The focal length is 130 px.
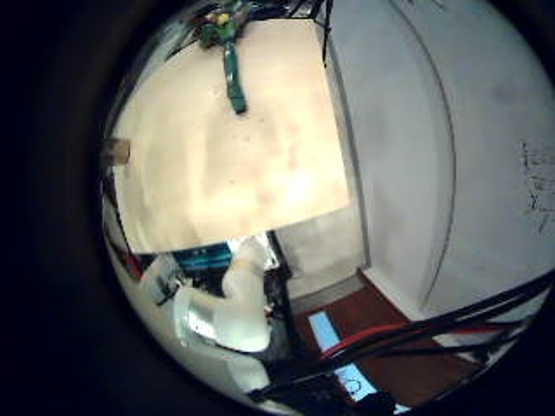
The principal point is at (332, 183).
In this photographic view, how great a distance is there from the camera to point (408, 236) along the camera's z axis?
2.788 feet

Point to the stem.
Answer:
(233, 78)

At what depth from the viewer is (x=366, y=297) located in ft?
3.994

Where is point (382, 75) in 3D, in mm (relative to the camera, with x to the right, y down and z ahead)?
(324, -718, 672)

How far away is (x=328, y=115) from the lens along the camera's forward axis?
37.5cm

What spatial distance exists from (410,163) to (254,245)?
0.869 m

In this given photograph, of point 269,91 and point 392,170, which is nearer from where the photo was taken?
point 269,91

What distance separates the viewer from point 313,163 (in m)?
0.376

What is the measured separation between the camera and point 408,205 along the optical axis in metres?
0.809

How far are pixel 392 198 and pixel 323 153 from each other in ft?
2.506

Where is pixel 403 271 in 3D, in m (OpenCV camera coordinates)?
(0.633, 0.802, 0.949)

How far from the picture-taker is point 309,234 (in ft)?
4.262

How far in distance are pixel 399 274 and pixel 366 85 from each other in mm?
1682

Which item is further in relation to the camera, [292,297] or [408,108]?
[292,297]

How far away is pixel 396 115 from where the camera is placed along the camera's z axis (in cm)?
70.6

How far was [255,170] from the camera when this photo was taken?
1.029ft

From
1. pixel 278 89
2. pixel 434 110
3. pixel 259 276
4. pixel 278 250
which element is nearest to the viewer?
pixel 259 276

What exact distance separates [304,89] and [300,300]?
6.855ft
